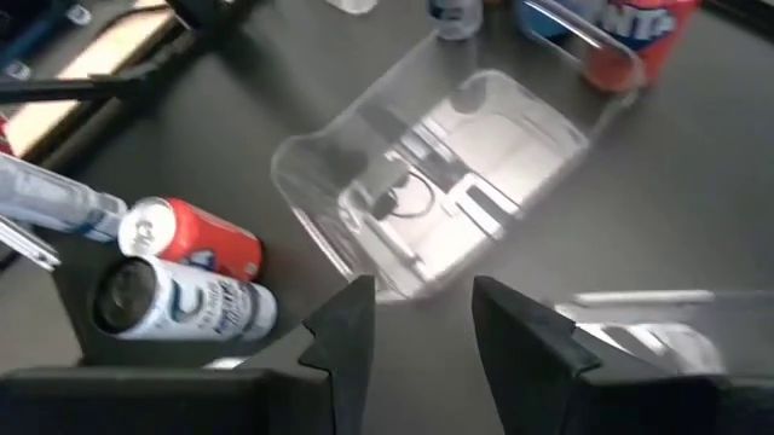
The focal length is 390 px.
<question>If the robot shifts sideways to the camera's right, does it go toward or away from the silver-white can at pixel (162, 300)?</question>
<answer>away from</answer>
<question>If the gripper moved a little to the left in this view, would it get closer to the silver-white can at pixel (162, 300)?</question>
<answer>yes</answer>
